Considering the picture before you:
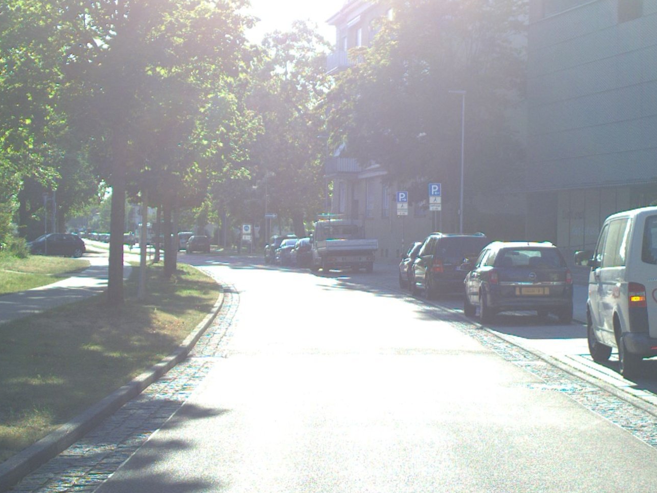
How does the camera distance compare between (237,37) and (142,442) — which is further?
(237,37)

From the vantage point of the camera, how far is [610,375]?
2003 cm

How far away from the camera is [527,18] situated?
7355 cm

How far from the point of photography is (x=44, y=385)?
16.1 meters

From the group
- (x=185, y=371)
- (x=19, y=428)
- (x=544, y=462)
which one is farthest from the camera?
(x=185, y=371)

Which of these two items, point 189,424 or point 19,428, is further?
point 189,424

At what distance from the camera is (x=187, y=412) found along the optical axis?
49.4ft

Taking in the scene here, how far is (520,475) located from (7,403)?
4961 millimetres

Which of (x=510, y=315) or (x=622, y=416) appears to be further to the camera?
(x=510, y=315)

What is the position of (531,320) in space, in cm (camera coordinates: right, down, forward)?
(371, 134, 3162)

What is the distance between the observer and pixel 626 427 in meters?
14.1

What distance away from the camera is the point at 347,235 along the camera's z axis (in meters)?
69.8

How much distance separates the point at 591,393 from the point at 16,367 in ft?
19.6

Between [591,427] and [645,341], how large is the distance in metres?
5.66

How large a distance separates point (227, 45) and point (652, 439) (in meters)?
16.2

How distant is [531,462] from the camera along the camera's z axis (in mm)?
11657

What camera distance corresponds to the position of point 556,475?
10.9 meters

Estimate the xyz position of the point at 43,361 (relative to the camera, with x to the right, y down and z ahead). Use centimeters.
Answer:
(-313, 126, 1919)

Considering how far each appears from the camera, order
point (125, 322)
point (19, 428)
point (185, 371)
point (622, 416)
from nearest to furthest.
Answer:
point (19, 428) → point (622, 416) → point (185, 371) → point (125, 322)

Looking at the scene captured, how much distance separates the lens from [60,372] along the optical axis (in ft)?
58.7

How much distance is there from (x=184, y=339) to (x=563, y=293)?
31.3 ft

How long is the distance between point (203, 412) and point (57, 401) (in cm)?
126

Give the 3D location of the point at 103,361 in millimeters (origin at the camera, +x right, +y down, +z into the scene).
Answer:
(-2530, 1288, 19656)
